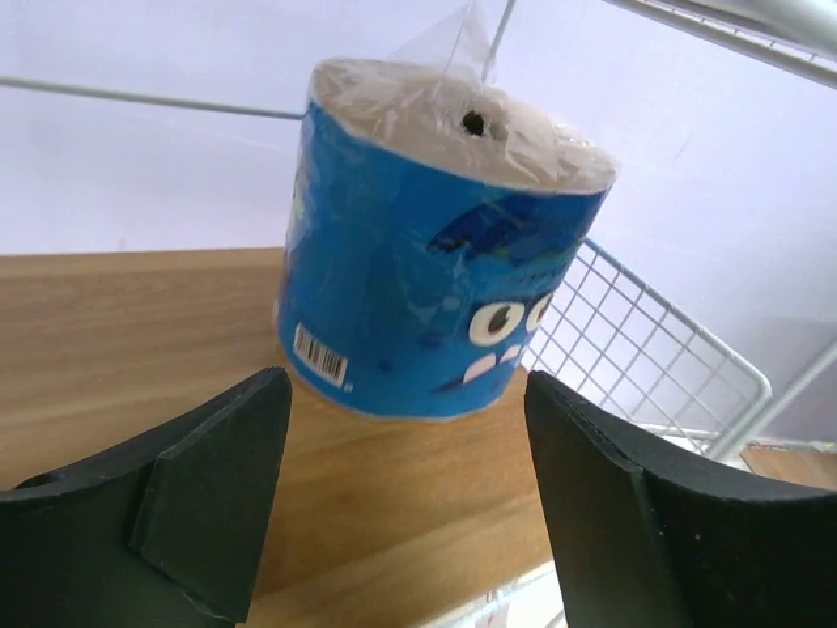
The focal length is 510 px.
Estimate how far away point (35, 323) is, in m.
0.182
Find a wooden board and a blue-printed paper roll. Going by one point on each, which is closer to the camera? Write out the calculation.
Wooden board: at (402, 520), depth ~ 16.2 cm
Blue-printed paper roll: at (446, 202), depth ~ 13.9 cm
Depths: 13.9 < 16.2
Closer: blue-printed paper roll
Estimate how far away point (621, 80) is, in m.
0.391
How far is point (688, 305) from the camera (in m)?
0.550
